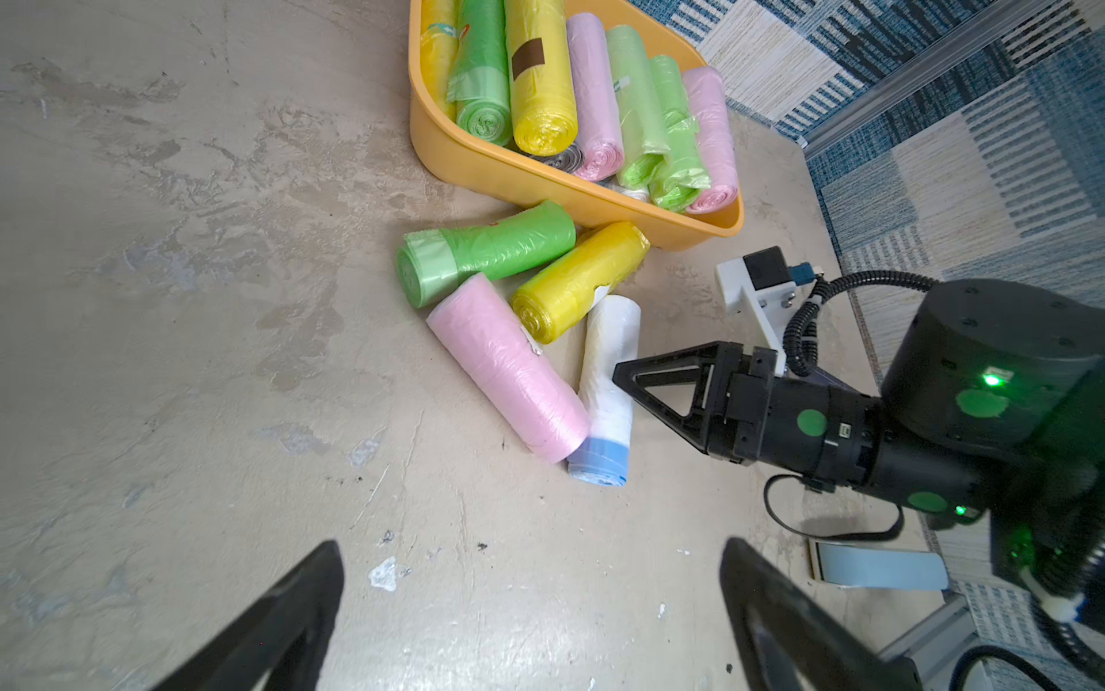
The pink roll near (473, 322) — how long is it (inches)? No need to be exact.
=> It comes to about 5 inches.
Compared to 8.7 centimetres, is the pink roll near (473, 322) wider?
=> no
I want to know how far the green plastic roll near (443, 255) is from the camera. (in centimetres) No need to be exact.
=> 26 centimetres from the camera.
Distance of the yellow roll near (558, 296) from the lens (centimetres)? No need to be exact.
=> 30 centimetres from the camera.
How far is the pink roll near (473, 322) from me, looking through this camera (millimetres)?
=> Somewhere near 261 millimetres.
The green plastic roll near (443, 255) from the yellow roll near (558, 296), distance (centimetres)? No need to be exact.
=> Just about 9 centimetres.
